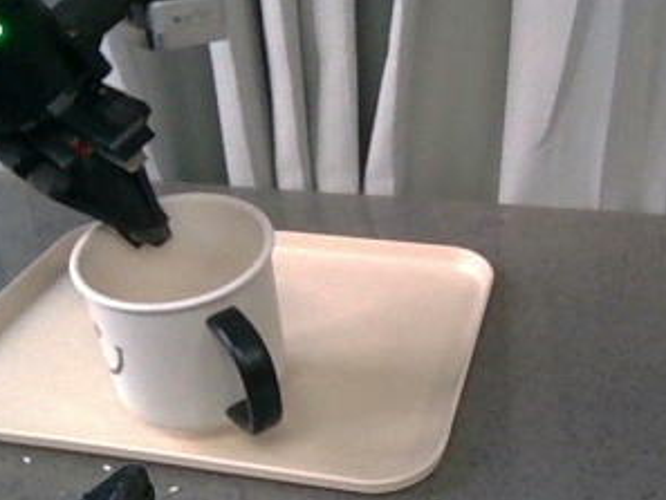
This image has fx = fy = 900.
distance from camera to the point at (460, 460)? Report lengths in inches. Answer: 17.3 inches.
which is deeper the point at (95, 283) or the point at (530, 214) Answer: The point at (530, 214).
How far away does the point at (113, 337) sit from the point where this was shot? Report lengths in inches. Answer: 16.8 inches.
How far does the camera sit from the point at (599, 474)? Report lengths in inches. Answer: 16.5 inches.
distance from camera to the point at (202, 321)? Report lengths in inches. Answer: 16.0 inches.
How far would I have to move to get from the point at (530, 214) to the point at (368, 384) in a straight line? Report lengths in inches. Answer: 9.1 inches.
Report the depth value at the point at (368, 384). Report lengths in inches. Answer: 19.6 inches.
